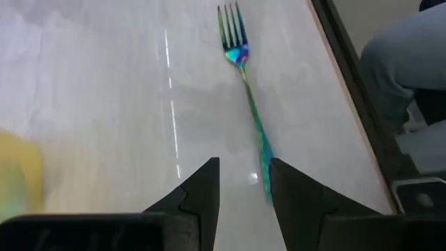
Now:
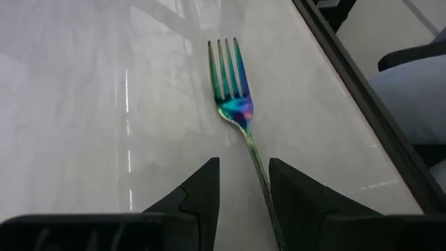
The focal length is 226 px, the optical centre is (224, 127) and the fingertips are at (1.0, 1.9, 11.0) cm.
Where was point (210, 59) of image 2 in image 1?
[219, 19]
